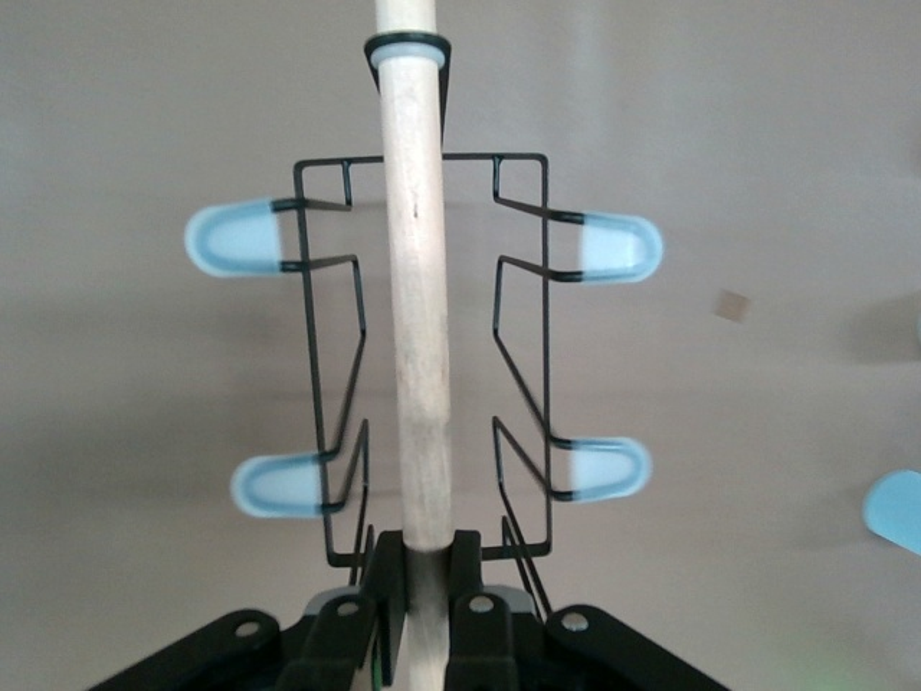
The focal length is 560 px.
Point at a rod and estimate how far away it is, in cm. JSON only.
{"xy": [410, 115], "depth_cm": 12.6}
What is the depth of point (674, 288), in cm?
48.5
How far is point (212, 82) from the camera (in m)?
0.399
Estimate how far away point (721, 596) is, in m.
0.565
